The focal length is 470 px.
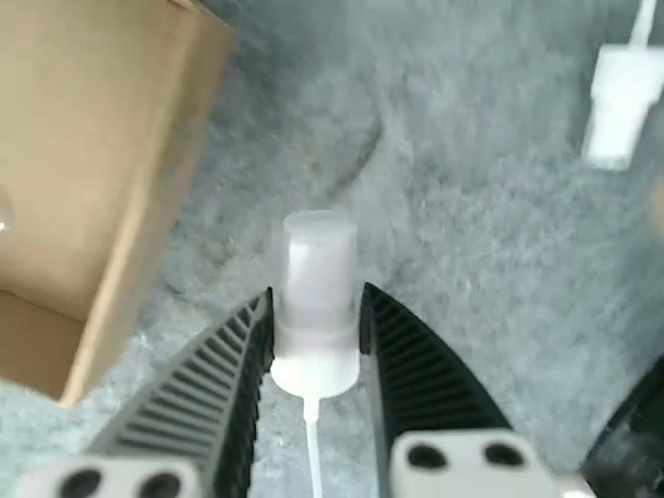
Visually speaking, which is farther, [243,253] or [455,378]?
[243,253]

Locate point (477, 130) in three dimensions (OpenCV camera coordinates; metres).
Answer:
(0.056, -0.048, 0.180)

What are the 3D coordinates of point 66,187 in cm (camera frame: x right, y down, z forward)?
(-10.7, -2.7, 19.1)

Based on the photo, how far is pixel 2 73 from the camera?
0.173 m

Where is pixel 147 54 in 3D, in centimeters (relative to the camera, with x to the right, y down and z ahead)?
(-6.6, -7.2, 16.9)

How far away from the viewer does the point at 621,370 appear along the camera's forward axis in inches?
8.69

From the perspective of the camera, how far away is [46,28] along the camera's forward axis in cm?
16.6

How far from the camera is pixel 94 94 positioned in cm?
17.6

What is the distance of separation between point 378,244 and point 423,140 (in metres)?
0.047

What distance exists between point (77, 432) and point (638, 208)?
0.291 metres

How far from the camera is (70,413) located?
24.7cm

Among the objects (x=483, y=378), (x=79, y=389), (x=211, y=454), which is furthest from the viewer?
(x=483, y=378)

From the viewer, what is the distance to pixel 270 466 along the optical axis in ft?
0.839

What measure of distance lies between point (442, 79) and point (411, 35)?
0.063 feet

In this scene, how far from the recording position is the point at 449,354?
10.2 cm

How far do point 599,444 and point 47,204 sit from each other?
27.8 cm

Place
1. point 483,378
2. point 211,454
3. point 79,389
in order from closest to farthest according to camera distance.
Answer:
point 211,454 → point 79,389 → point 483,378

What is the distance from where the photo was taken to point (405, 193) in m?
0.191

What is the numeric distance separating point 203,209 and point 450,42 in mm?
116

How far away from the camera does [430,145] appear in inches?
7.21

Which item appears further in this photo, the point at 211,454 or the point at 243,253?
the point at 243,253

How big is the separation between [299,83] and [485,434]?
0.462 ft

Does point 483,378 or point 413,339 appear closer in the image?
point 413,339
